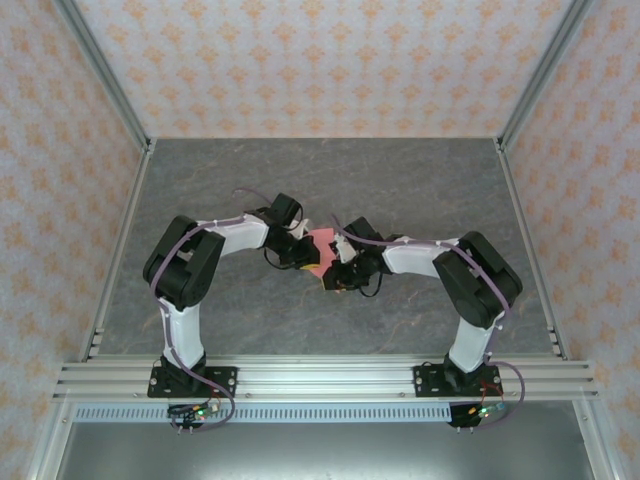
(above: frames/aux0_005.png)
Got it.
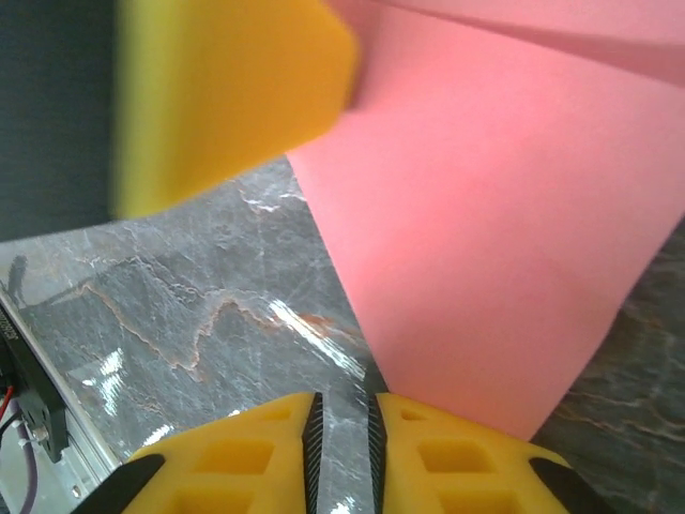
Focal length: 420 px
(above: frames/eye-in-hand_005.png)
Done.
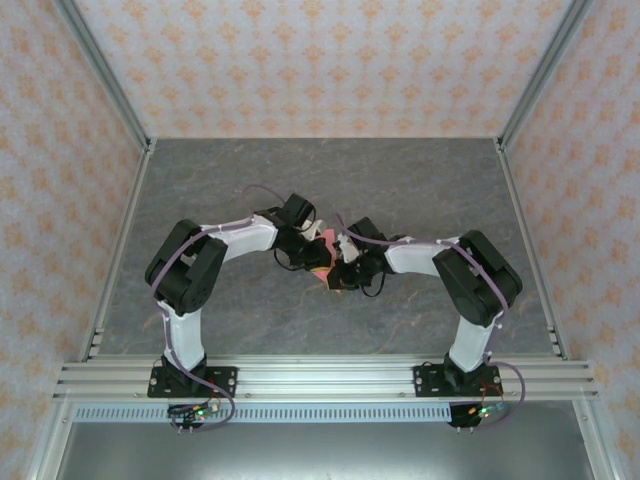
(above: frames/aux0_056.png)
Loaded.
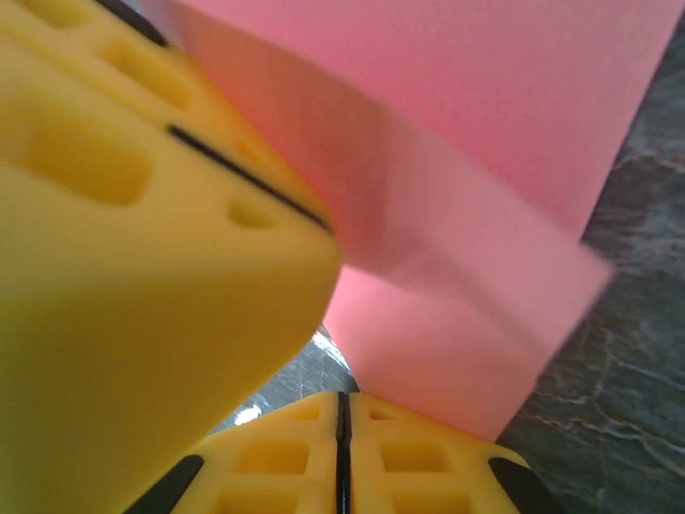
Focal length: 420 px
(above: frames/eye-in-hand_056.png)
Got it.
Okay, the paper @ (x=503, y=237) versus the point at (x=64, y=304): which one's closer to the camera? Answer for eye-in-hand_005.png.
The paper @ (x=503, y=237) is closest.
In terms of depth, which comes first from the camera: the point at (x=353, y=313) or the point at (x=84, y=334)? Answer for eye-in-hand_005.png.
I'd say the point at (x=353, y=313).
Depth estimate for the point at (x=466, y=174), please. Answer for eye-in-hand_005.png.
Roughly 2.7 inches from the viewpoint.
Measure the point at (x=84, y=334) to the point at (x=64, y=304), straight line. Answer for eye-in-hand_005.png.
Around 0.9 inches.
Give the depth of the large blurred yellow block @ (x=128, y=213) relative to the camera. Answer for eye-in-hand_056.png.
1.0 inches or so.
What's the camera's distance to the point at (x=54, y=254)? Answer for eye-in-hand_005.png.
Looks like 8.7 inches.
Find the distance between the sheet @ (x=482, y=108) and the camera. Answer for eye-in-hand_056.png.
Approximately 2.3 inches.
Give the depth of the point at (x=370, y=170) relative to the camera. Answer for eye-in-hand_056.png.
Somewhere near 2.7 inches.
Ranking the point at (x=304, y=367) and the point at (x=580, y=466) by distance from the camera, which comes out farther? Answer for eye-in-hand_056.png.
The farther one is the point at (x=304, y=367).
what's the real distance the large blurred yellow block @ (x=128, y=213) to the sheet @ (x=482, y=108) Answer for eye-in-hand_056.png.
roughly 1.9 inches
